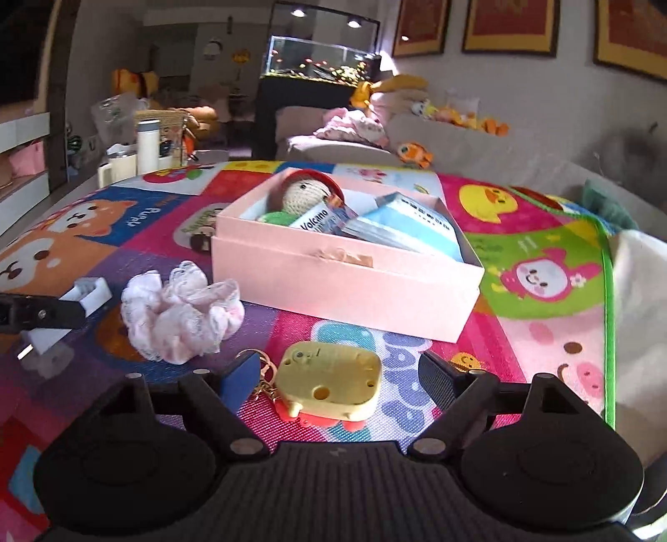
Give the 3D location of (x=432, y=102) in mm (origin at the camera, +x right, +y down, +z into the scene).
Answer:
(613, -1170, 1724)

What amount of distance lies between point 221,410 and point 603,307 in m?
0.364

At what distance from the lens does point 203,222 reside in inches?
13.83

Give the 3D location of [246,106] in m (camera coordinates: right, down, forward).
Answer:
(-1.290, -2.484, 3.772)

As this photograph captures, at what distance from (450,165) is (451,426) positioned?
1.494 metres

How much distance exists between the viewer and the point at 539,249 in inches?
14.33

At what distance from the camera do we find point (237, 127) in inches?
141.84

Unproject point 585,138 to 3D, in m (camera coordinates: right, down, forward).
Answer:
(0.990, -0.575, 0.850)

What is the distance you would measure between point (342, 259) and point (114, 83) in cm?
253.1

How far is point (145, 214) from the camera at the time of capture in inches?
13.67

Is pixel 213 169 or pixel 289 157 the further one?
pixel 289 157

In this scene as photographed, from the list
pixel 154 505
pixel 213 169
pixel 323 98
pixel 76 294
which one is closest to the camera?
pixel 154 505

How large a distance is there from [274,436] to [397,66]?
2644 mm

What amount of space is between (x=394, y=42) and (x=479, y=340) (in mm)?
2718

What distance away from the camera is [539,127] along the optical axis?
3.457ft

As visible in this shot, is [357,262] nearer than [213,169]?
Yes

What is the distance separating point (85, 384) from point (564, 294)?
0.444 m

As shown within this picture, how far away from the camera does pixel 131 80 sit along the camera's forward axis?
1546 mm

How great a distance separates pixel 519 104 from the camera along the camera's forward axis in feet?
3.702

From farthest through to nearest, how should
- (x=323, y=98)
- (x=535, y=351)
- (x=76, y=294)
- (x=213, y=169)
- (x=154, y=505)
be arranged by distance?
(x=323, y=98), (x=213, y=169), (x=535, y=351), (x=76, y=294), (x=154, y=505)

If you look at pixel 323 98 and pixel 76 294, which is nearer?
pixel 76 294

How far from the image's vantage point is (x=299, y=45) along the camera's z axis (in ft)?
6.318

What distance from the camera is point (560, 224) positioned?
1.316 feet
